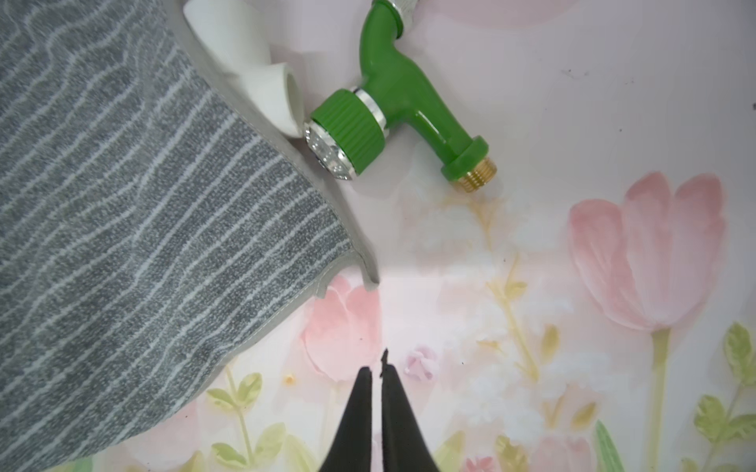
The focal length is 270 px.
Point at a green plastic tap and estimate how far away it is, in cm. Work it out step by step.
Position in the image: (395, 97)
Endpoints: (312, 150), (435, 90)
Apparent size = √((435 − 312)² + (150 − 90)²) = 137 px
Actual size ≈ 7.2 cm
Distance from the camera = focal length × actual size / apparent size = 270 × 7.2 / 137 = 14.2 cm
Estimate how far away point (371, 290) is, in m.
0.173
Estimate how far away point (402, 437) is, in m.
0.065
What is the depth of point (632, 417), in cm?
18.5
